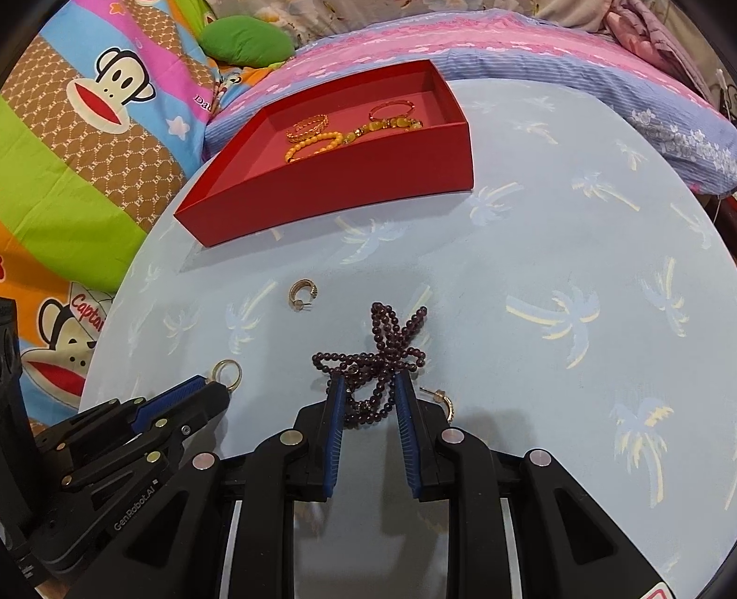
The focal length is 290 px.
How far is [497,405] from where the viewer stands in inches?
4.28

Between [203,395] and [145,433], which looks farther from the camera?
[203,395]

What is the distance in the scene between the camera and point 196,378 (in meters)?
0.153

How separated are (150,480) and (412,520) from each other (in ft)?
0.332

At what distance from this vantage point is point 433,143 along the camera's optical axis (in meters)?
0.150

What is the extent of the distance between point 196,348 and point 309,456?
15.5 centimetres

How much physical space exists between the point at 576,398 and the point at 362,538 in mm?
111

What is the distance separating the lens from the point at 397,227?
0.179 meters

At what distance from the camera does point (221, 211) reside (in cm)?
20.4

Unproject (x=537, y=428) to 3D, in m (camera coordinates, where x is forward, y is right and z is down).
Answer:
(0.097, 0.071, 0.053)

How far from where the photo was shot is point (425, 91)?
30.3cm

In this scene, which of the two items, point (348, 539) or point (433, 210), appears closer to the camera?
point (348, 539)

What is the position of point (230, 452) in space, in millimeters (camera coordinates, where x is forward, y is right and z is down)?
(132, -77, 85)

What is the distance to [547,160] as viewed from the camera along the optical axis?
0.175 meters

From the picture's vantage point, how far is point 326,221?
0.667 ft

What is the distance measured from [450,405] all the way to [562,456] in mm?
56

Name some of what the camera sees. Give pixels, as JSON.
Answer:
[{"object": "bright quilt", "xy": [77, 151]}, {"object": "green cushion", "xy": [245, 41]}]

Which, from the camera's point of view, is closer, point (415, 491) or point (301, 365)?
point (415, 491)
